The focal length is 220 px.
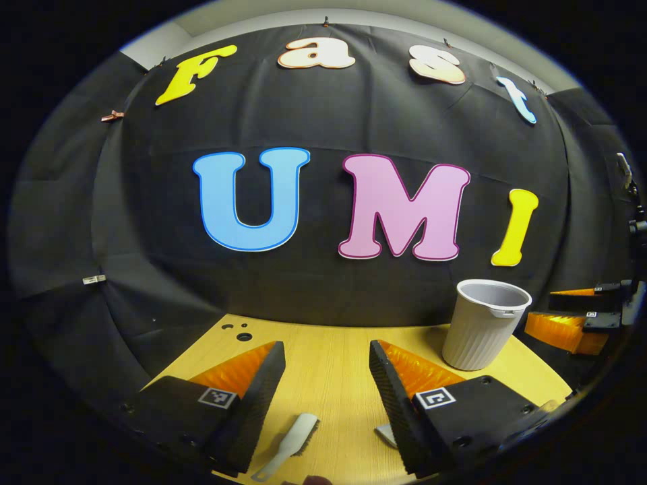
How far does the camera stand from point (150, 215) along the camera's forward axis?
421 mm

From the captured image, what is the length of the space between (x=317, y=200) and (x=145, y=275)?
0.542 metres

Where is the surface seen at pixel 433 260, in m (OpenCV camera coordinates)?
(0.259, 0.047, 0.458)

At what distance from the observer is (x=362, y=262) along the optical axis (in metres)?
0.470

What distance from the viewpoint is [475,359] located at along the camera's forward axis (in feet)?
1.118

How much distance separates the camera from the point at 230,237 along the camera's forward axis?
0.448 meters

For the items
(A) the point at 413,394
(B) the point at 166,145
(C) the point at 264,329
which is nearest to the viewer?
(A) the point at 413,394

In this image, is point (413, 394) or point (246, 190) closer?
point (413, 394)

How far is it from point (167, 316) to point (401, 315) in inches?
27.32

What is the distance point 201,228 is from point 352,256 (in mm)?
352

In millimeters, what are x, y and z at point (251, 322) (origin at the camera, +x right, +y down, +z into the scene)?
(-216, 274, 581)

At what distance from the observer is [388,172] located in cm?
38.6

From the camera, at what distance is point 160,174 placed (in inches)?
14.96

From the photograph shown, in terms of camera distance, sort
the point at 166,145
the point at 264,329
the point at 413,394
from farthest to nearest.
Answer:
the point at 264,329 > the point at 166,145 > the point at 413,394

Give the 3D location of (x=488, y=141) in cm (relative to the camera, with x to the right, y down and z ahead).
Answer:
(37.7, -26.4, 33.0)

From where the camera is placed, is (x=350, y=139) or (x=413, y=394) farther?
(x=350, y=139)

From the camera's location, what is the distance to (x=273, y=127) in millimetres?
347

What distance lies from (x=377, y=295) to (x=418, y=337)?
207 mm

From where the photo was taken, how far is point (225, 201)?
41.4 centimetres

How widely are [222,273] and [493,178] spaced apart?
711 mm

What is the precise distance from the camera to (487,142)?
33.1cm

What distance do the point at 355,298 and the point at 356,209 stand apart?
0.809ft
